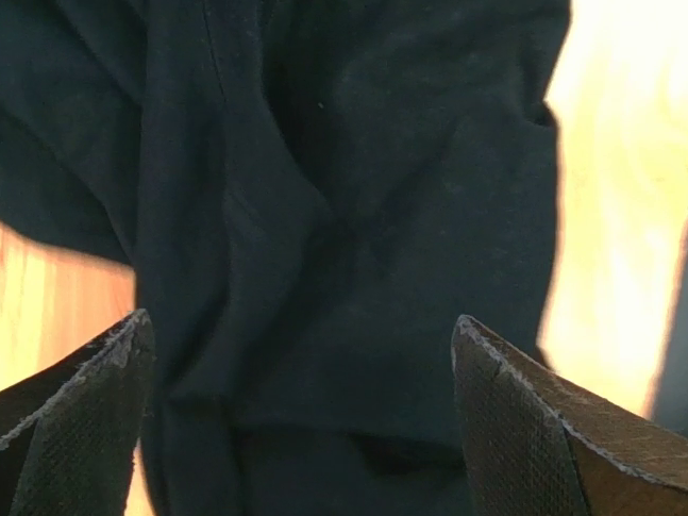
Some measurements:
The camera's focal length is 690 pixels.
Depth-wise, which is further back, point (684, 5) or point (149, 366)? point (684, 5)
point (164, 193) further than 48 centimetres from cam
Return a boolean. false
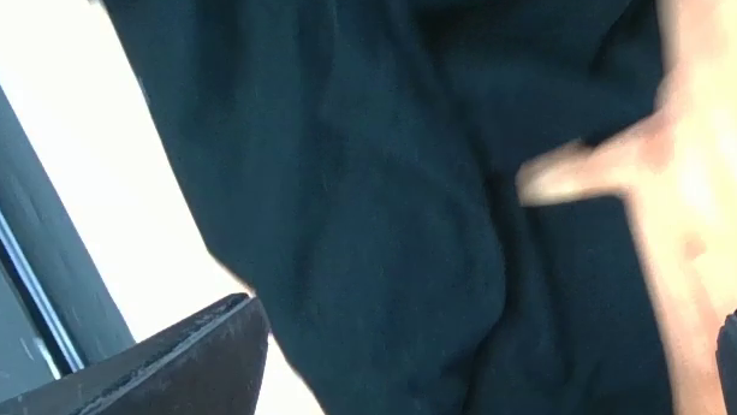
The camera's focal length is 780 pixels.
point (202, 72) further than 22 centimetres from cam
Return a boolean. true
